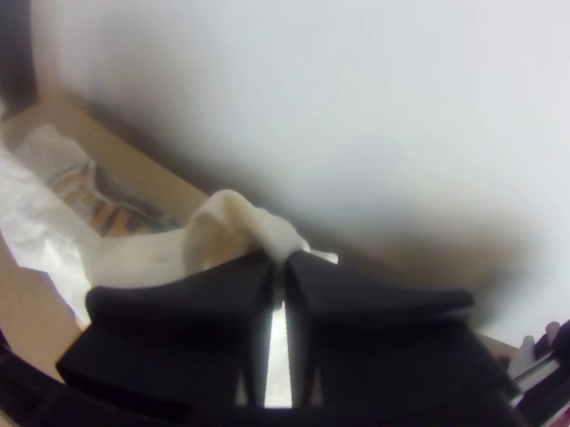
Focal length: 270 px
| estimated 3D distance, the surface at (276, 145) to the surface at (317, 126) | 3.1 inches |
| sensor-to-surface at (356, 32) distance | 10.4 inches |
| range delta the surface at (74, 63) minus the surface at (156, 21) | 6.8 inches |
